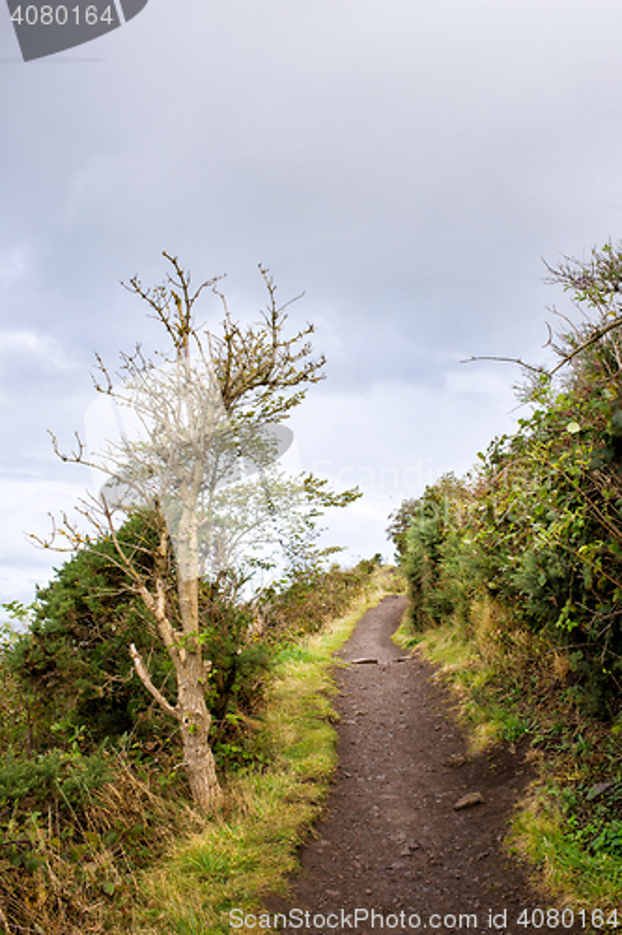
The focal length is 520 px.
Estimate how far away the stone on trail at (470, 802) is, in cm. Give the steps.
Edges: (453, 807), (483, 797)
Actual size: about 33.5 cm
Size in the image = sqrt((483 - 453)^2 + (807 - 797)^2) = 32 px
Distance = focal length * actual size / size in the image = 520 * 33.5 / 32 = 544.4 cm
